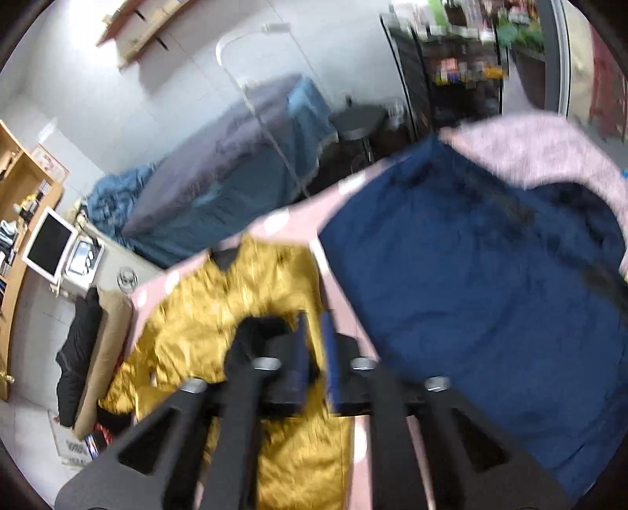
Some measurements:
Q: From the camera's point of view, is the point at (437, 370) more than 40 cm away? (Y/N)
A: N
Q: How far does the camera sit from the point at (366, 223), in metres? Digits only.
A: 0.308
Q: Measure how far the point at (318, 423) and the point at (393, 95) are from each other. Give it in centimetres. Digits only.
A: 144.4
